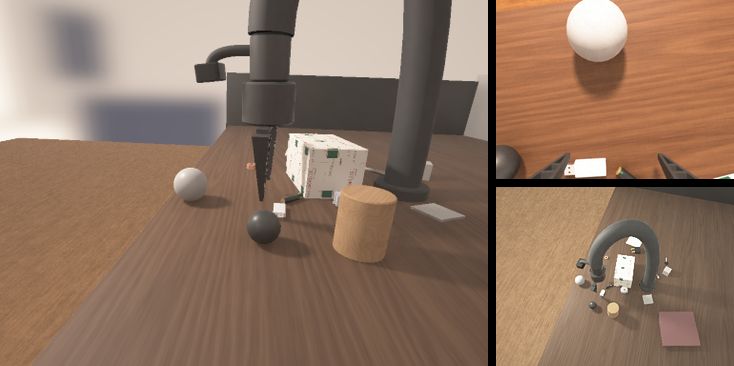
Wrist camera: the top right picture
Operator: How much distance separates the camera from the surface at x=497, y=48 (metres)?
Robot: Approx. 0.168 m
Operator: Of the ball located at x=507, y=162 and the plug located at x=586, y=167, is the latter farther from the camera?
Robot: Yes
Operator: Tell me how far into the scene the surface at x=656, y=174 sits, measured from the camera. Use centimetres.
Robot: Approx. 19.1 cm
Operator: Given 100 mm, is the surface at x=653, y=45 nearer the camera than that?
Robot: No
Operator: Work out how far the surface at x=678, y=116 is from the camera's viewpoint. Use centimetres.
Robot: Approx. 18.4 cm
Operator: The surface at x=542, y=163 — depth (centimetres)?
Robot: Approx. 18.5 cm
